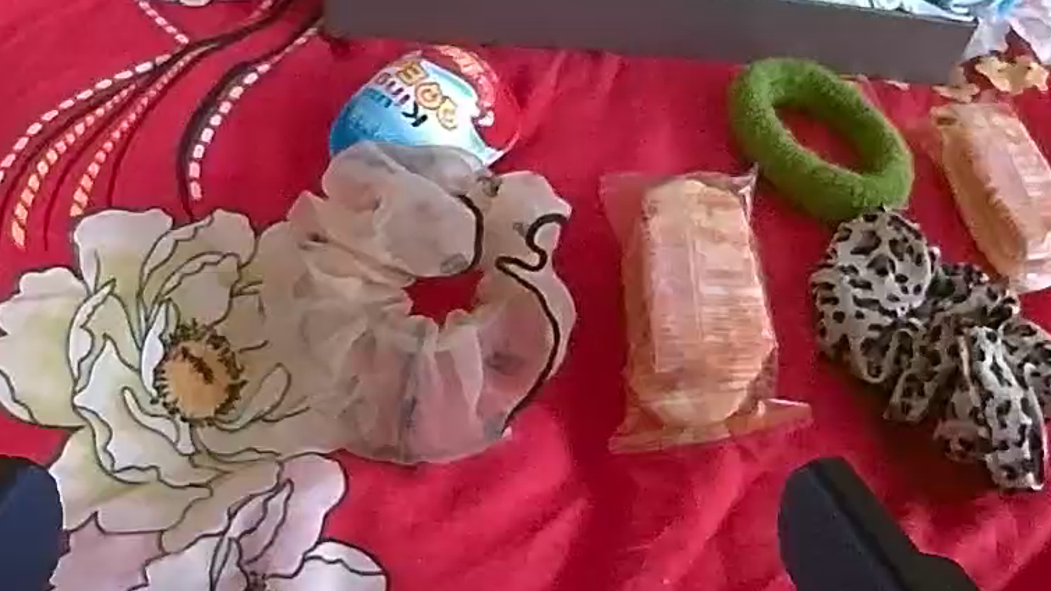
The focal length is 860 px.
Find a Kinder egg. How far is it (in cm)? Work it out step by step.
Position in the image: (428, 110)
Edge pixels: (352, 97), (495, 110)
Apparent size = sqrt((495 - 352)^2 + (110 - 97)^2) = 144 px
Physical size ≈ 4.8 cm
Distance from the camera = focal length * physical size / apparent size = 860 * 4.8 / 144 = 28.7 cm
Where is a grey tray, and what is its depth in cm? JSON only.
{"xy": [637, 20], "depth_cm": 34.2}
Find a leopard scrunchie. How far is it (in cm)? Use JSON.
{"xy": [944, 347], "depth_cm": 22.2}
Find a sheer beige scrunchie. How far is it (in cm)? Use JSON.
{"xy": [428, 319], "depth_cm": 23.1}
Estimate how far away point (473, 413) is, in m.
0.223
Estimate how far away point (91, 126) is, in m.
0.291
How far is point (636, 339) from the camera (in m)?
0.249
